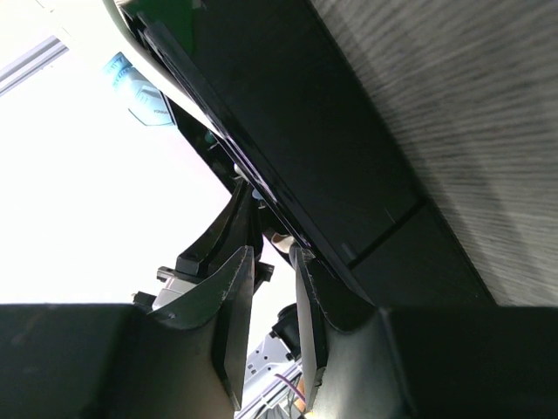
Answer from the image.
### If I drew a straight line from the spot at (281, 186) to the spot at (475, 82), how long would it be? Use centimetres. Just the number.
6

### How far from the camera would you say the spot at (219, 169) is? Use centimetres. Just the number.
43

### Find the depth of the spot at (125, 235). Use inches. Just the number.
33

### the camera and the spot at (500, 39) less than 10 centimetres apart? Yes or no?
Yes.

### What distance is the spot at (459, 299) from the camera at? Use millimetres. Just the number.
154

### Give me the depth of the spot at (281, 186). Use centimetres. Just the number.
12

